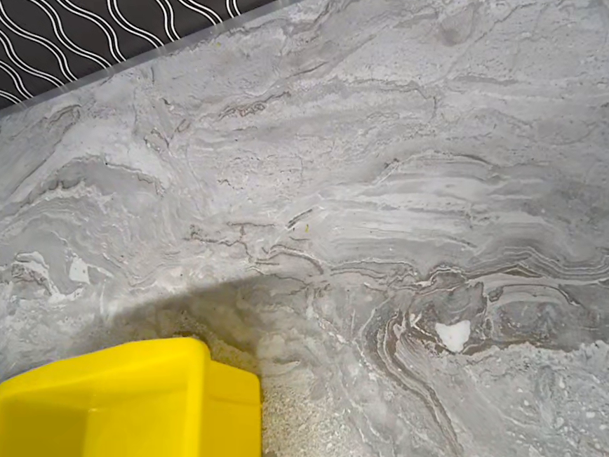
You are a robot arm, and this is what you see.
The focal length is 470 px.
**Question:** How far does the camera sit from the spot at (428, 122)? Give it in centimetres. Answer in a sentence.
**Answer:** The distance from the camera to the spot at (428, 122) comes out to 34.1 cm.

**Question:** How far does the camera sit from the spot at (488, 378)? Give it in centimetres. Answer in a sentence.
**Answer:** The distance from the camera to the spot at (488, 378) comes out to 25.7 cm.

**Question:** How far does the camera sit from the spot at (354, 378)? Give it in centimetres. Answer in a sentence.
**Answer:** The distance from the camera to the spot at (354, 378) comes out to 29.6 cm.

**Question:** How far does the camera sit from the spot at (309, 277)? Give it in centimetres. Answer in a sentence.
**Answer:** The distance from the camera to the spot at (309, 277) comes out to 34.2 cm.

